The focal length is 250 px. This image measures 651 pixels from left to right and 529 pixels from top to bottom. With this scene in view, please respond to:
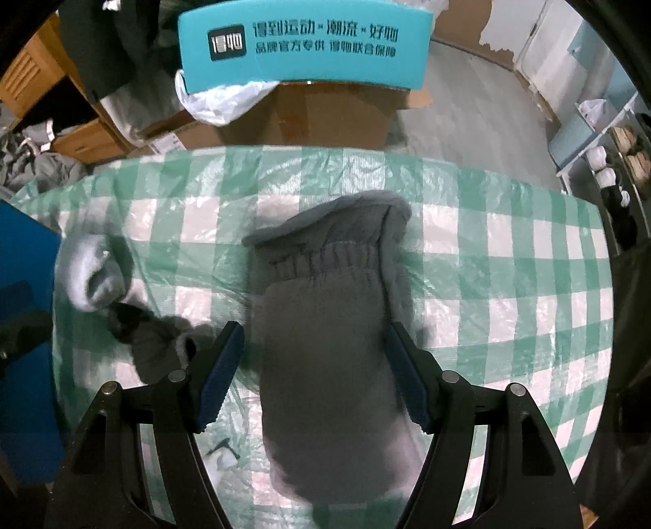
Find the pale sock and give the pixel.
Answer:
[88, 277]

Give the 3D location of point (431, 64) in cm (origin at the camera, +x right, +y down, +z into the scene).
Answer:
(51.6, -88.2, 76.2)

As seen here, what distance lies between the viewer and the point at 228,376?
0.296 feet

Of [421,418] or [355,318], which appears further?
[355,318]

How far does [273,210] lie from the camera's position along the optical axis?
0.17 meters

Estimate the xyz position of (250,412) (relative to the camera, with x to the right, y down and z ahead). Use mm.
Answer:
(-45, 103, 148)

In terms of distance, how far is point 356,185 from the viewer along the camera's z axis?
169 millimetres

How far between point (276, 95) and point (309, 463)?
16.10 inches

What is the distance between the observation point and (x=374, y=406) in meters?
0.10

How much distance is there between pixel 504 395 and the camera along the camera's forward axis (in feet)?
0.20

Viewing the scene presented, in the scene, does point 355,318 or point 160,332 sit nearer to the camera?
point 355,318

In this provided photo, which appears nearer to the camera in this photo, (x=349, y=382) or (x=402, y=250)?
(x=349, y=382)

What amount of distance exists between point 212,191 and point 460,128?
0.84m

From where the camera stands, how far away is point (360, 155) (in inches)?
6.56

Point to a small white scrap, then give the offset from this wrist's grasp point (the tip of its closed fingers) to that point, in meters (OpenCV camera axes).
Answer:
(222,458), offset (-0.070, 0.108, 0.006)

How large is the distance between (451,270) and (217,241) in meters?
0.17

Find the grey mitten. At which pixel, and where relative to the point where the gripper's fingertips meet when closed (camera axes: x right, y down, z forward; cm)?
(326, 326), offset (0.4, -1.0, -2.5)

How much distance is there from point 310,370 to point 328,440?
0.116 feet

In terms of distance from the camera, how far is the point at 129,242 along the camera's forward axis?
0.17 metres

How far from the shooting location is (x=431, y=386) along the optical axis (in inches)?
2.73
